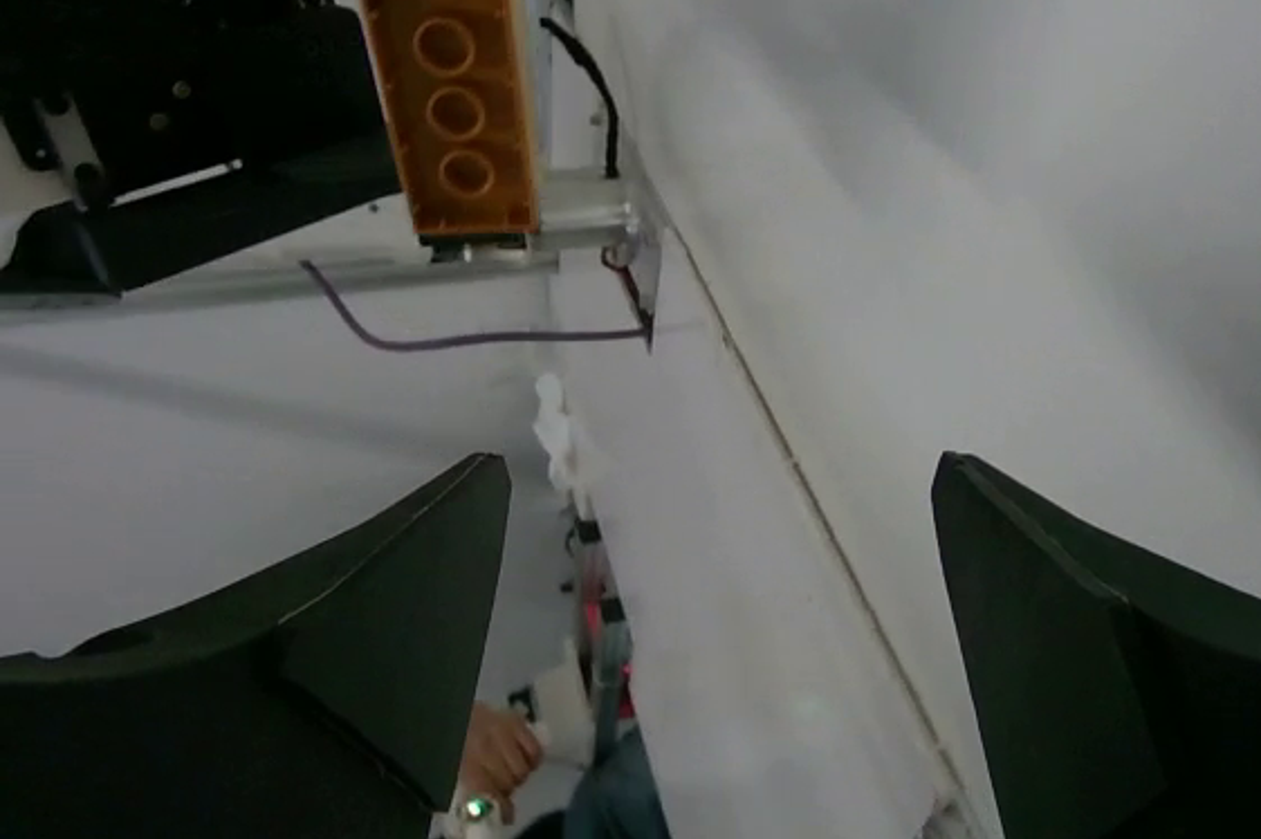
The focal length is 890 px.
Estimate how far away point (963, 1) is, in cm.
29.2
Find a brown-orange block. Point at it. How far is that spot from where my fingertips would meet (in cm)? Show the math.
Where the fingertips would meet: pixel (717, 480), depth ≈ 14.9 cm
Brown-orange block: pixel (445, 43), depth ≈ 19.5 cm
Ahead = object depth − fingertip depth = 19.5 − 14.9 = 4.6 cm
Right of the fingertips ≈ -6.1 cm
Down from the fingertips ≈ -9.0 cm
Distance = √(ahead² + right² + down²) = √(4.6² + (-6.1)² + (-9.0)²) = 11.8 cm
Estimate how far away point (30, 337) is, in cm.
104.4
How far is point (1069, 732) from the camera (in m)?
0.09
